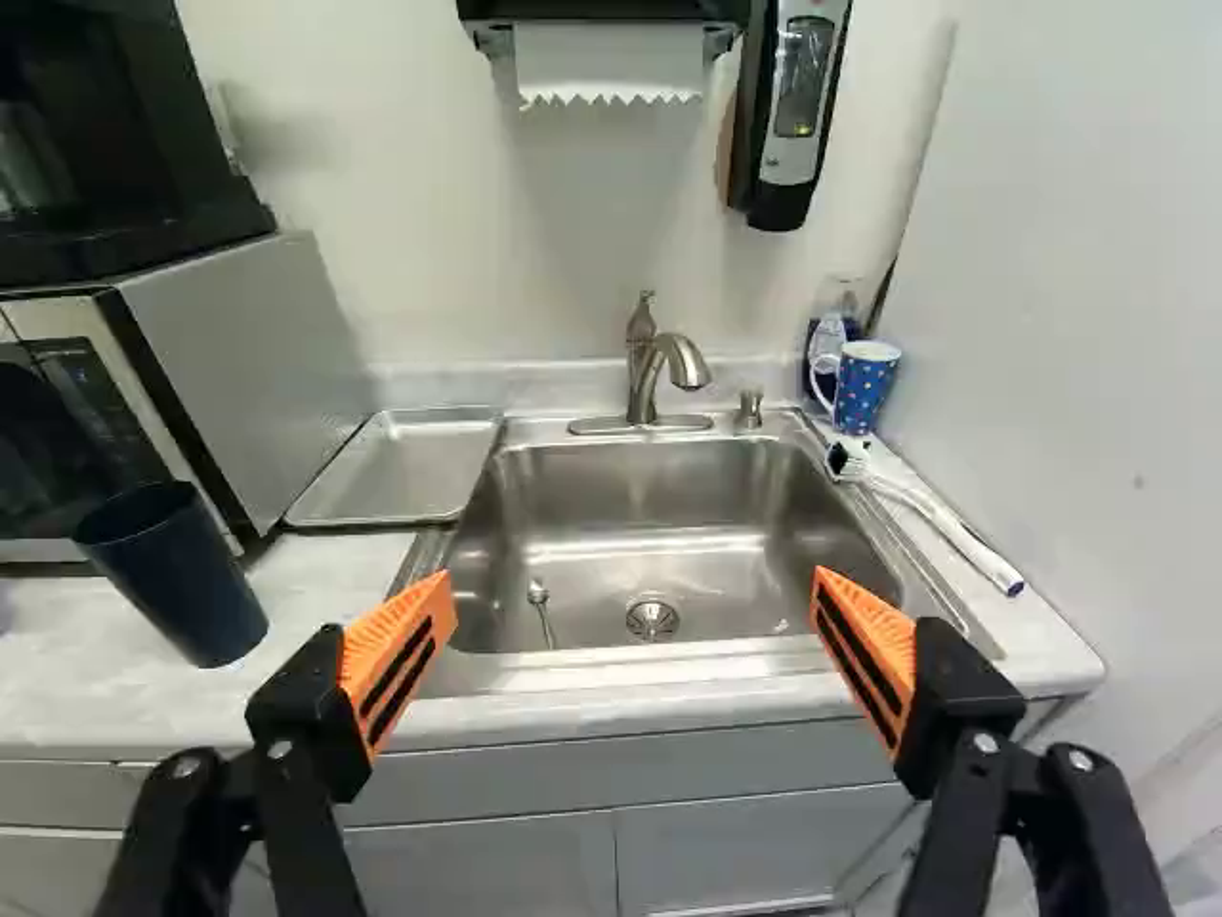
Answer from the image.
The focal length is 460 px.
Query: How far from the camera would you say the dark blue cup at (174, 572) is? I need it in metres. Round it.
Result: 0.38 m
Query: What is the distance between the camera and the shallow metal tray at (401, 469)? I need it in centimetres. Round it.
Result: 71 cm
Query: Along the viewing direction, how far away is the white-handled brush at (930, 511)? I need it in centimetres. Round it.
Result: 60 cm
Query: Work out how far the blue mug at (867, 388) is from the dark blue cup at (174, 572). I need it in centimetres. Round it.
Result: 89 cm
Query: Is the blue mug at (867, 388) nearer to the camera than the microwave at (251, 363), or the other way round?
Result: the microwave
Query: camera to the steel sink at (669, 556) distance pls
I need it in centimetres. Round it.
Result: 84 cm
